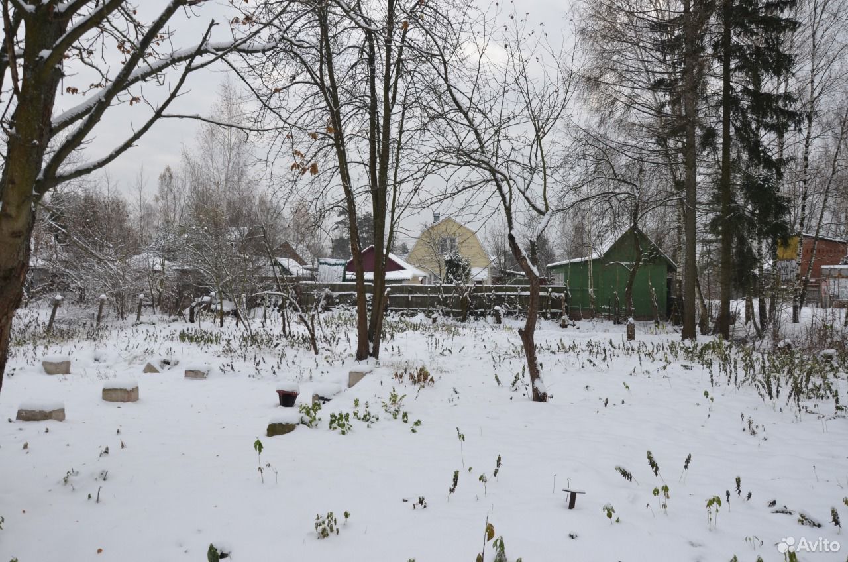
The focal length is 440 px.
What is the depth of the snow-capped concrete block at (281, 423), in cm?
453.5
